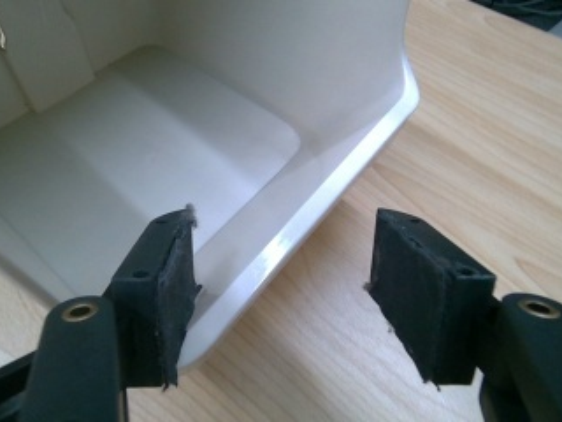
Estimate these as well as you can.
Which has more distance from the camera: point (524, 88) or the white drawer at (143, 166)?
Point (524, 88).
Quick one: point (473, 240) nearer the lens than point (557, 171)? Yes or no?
Yes.
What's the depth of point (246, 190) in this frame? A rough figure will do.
7 in.
